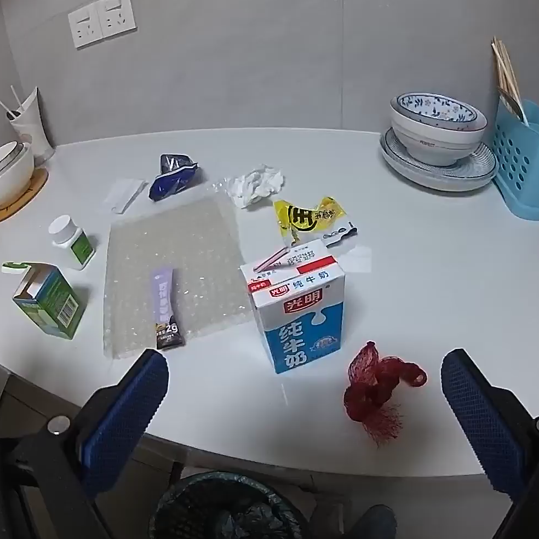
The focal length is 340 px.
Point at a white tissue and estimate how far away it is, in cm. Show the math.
Pixel: (265, 181)
Opposite edges: (230, 197), (281, 172)
Span in pixels = sqrt((281 - 230)^2 + (197 - 172)^2) = 57 px
Physical span: about 8.0 cm
Depth = focal length * physical span / span in pixels = 340 * 8.0 / 57 = 47.7 cm
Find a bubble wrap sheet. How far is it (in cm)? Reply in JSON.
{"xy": [189, 236], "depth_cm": 40.9}
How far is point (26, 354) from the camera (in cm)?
29.1
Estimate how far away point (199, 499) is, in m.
0.511
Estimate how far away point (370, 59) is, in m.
0.478
